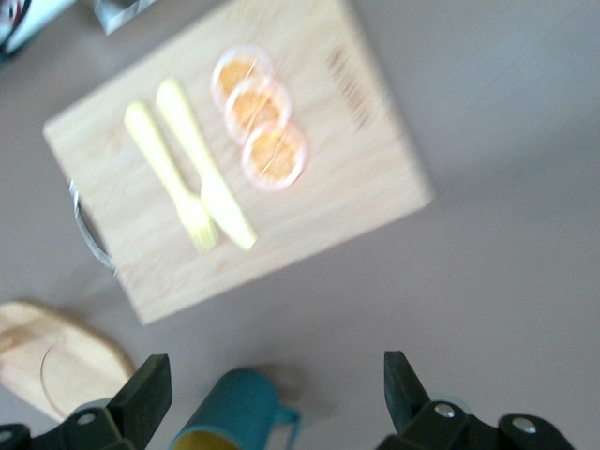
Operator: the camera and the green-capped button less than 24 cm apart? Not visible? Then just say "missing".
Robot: missing
